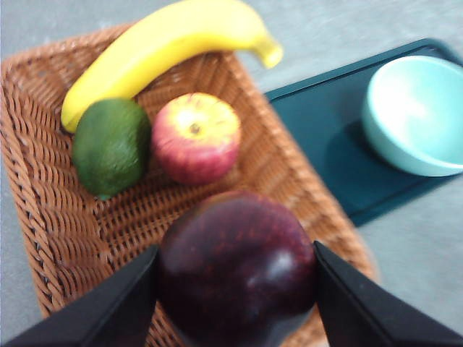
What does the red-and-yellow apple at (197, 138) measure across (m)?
0.066
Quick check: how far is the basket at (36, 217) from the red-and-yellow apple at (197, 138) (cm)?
11.8
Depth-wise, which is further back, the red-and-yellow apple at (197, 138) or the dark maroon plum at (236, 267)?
red-and-yellow apple
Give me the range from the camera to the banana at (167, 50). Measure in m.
0.266
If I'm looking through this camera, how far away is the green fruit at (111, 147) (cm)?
24.2
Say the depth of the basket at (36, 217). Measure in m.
0.216
